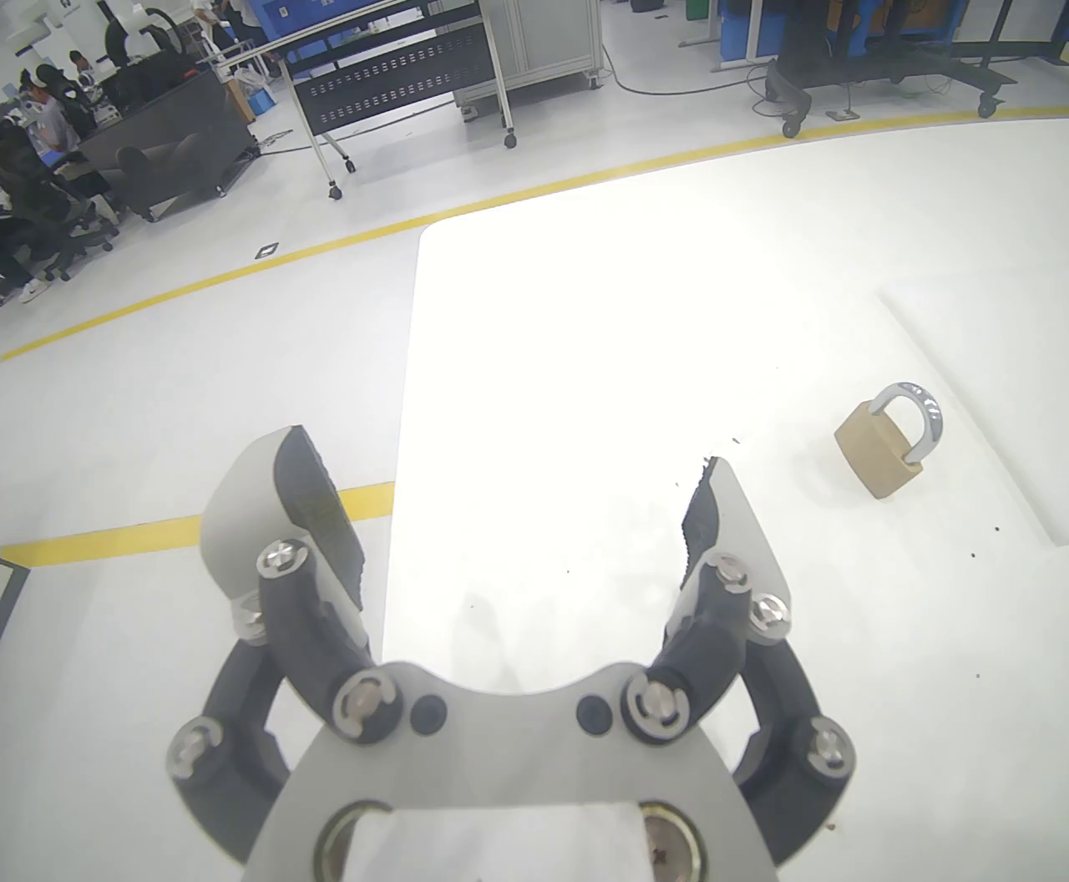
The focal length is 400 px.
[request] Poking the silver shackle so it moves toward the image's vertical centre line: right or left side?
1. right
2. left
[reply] 1
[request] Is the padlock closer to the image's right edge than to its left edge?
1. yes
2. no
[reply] 1
